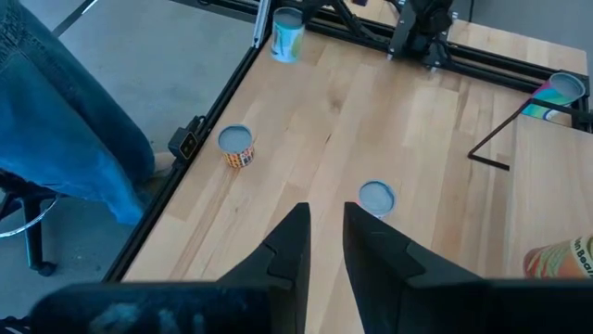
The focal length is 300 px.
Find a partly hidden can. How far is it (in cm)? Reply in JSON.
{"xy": [235, 138], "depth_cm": 55.9}
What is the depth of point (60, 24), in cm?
205.9
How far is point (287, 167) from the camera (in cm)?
59.3
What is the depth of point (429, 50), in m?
0.70
